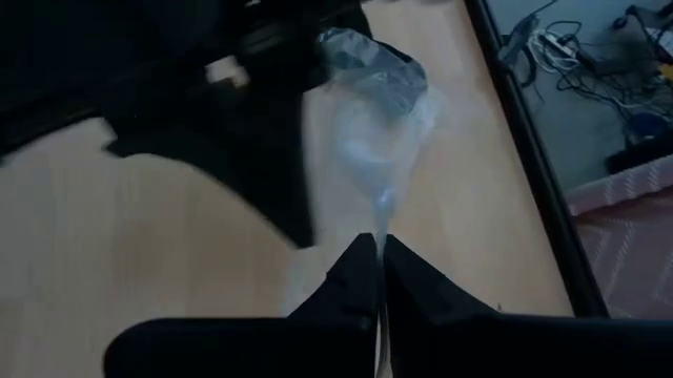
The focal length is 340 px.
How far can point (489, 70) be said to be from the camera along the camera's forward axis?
41.5cm

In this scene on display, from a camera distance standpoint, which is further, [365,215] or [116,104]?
[365,215]

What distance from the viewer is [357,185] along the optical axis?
0.296 m

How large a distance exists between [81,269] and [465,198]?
0.311m

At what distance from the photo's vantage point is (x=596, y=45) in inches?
79.61

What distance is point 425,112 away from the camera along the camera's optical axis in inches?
12.35

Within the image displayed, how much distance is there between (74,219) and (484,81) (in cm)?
42.0

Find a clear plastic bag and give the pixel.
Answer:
(373, 137)

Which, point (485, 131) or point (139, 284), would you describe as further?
point (485, 131)

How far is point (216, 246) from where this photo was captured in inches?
9.41

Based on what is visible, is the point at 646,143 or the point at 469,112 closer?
the point at 469,112

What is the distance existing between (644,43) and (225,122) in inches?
112.35

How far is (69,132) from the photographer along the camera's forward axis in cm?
23.1

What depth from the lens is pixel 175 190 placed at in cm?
24.2

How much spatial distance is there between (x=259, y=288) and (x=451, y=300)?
198 millimetres

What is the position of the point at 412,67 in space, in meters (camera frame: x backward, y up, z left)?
(-0.298, 0.107, -0.064)

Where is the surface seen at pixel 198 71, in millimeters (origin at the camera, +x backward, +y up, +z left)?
(-103, 36, 43)

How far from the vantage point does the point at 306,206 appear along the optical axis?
0.137 meters
